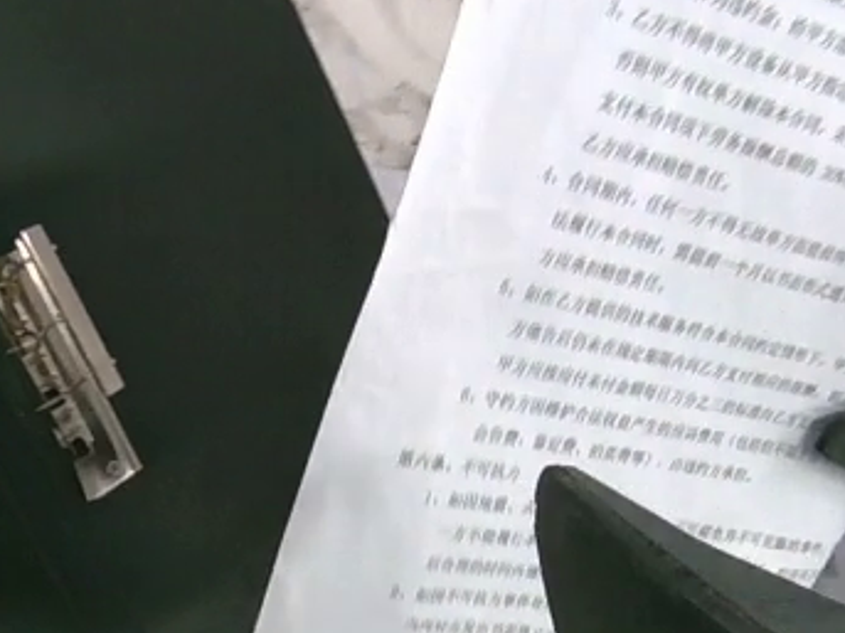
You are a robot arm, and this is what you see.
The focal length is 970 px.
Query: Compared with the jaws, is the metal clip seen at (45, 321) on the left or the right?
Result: Left
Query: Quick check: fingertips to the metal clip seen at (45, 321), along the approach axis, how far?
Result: ~16.9 cm
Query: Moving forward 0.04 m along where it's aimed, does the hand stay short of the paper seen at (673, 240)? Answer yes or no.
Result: Yes
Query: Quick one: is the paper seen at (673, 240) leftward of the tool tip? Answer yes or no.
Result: No
